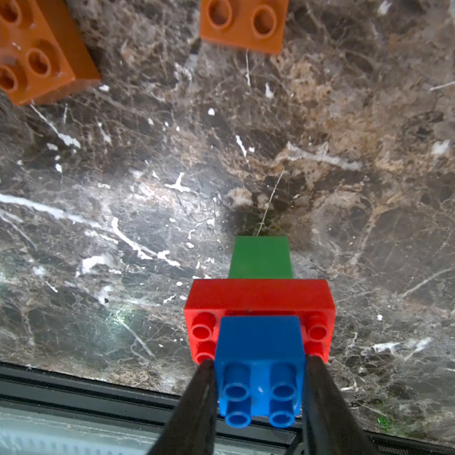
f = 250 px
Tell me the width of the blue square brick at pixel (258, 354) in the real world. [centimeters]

3.0 cm

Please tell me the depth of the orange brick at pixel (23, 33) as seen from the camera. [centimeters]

9.7 cm

